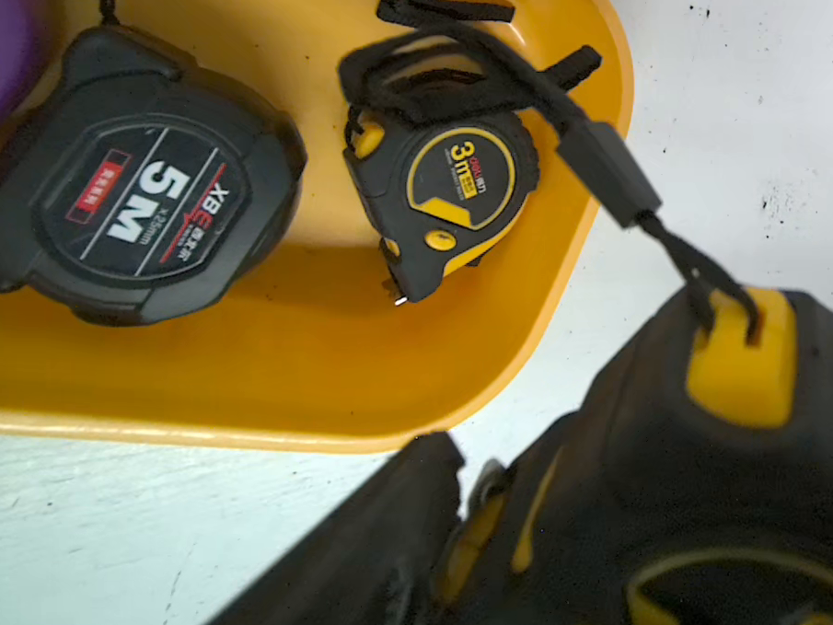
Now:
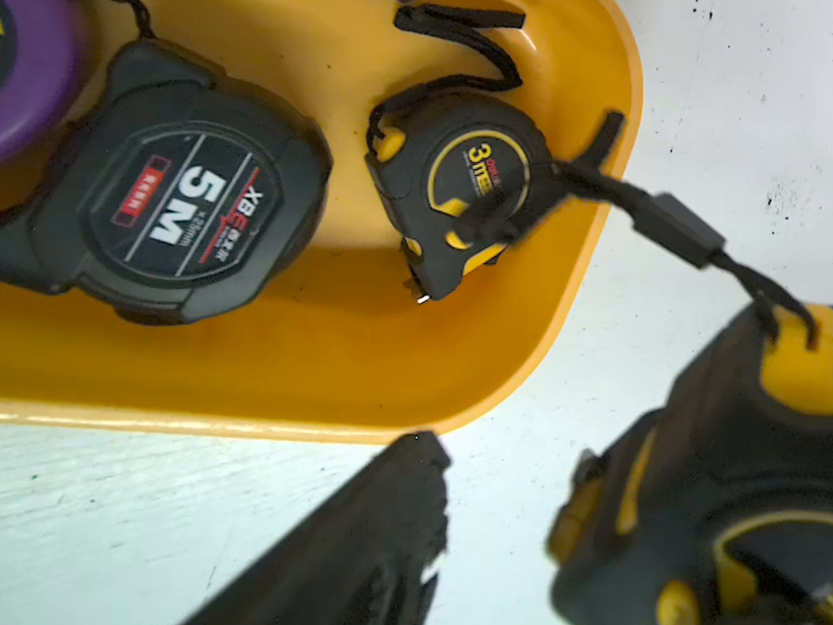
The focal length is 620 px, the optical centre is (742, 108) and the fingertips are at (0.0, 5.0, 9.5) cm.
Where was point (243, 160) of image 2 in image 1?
[208, 156]
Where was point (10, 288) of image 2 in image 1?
out of view
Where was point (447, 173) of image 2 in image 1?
[428, 171]
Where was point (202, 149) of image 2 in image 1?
[165, 143]
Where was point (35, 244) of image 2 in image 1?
out of view
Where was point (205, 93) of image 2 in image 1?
[169, 84]
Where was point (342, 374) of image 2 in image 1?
[314, 378]
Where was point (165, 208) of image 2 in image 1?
[123, 204]
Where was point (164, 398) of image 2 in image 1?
[120, 403]
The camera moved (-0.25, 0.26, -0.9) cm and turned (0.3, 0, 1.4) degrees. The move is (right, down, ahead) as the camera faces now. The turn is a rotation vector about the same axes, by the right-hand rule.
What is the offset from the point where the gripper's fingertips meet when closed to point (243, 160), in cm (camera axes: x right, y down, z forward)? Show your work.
In image 1: (208, 156)
Lens distortion: small
Without the rotation = (208, 156) rotated by (-0.3, 0, -1.4) degrees = (209, 172)
Shift in x = 209 − 243 = -34 px
Pixels from centre = 209 − 742 = -533 px
Depth = (focal length × move right − pixels from centre × move ahead) / shift = (620 × (-0.25) − (-533) × (-0.9)) / (-34) = (-155 − 479.7) / (-34) = -634.7 / (-34) = 18.7 cm
Right of the camera = (x − centre x) × depth / focal length = (243 − 742) × 18.7 / 620 = -15.1 cm
Down from the camera = (y − centre y) × depth / focal length = (160 − 108) × 18.7 / 620 = 1.6 cm
From the fingertips = (right, down, depth) − fingertips = (-15.1, 1.6, 18.7) − (0.0, 5.0, 9.5) = (-15.1, -3.4, 9.2) cm
Between the fingers? no
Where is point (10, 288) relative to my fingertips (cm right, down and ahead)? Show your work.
In image 1: out of view, so can't triangulate
Depth ≈ 17.2 cm
Right of the camera ≈ -20.4 cm
Down from the camera ≈ 4.7 cm
From the fingertips = (right, down, depth) − fingertips = (-20.4, 4.7, 17.2) − (0.0, 5.0, 9.5) = (-20.4, -0.3, 7.7) cm
Between the fingers? no
